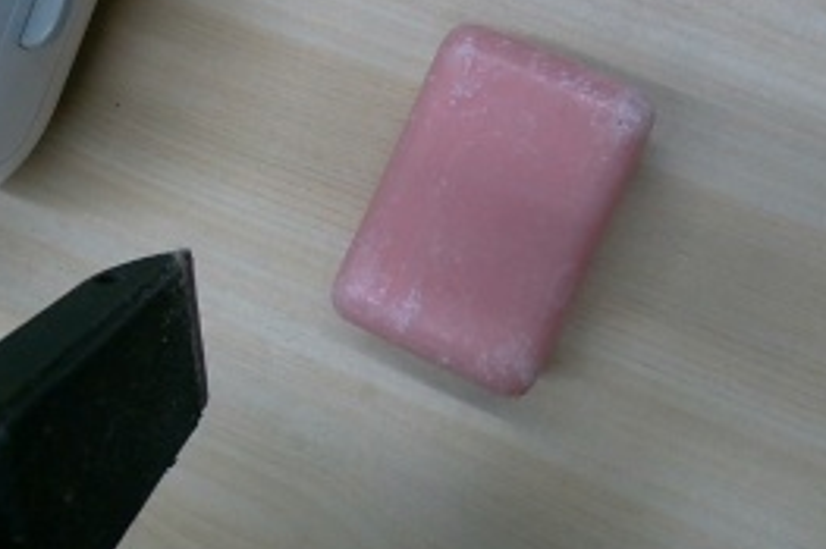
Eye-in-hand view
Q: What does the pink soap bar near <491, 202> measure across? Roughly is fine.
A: 5 cm.
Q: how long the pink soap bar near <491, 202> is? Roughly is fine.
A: 8 cm.
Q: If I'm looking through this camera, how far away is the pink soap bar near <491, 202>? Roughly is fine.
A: 15 cm.
